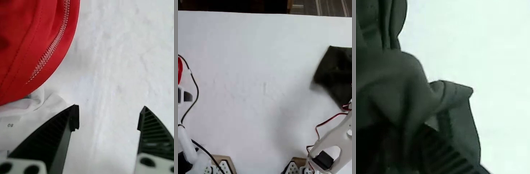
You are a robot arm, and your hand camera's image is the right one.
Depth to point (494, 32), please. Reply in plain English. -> The distance between the lens and point (494, 32) is 18.4cm.
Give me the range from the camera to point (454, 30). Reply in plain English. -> By my estimate, point (454, 30) is 17.7cm from the camera.
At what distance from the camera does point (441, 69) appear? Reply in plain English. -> From the lens, point (441, 69) is about 17.7cm away.
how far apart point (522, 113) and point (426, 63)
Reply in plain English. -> distance from point (522, 113) to point (426, 63) is roughly 6.4cm
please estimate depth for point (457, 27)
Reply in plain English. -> Point (457, 27) appears at a camera distance of 17.7cm.
